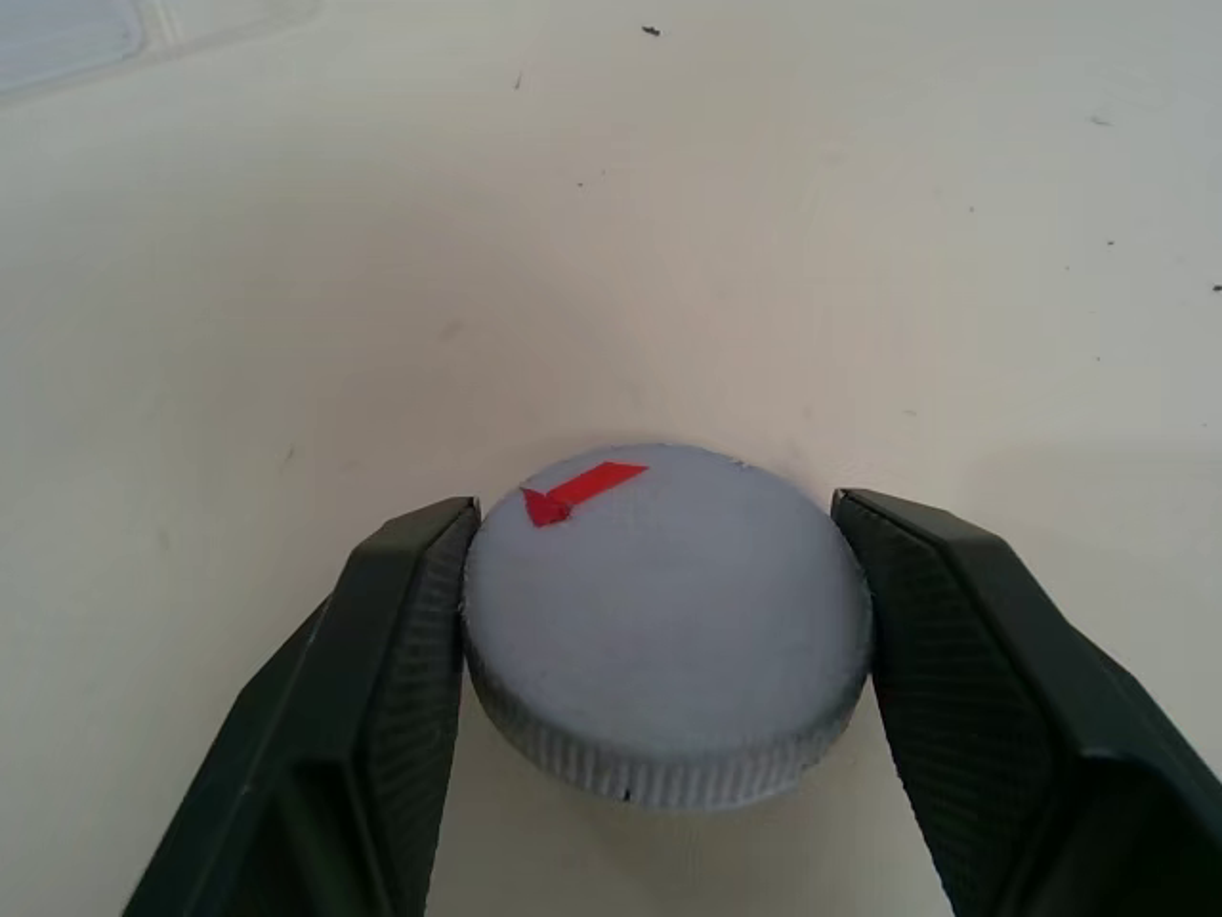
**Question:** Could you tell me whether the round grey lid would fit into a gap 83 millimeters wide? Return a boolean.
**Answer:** True

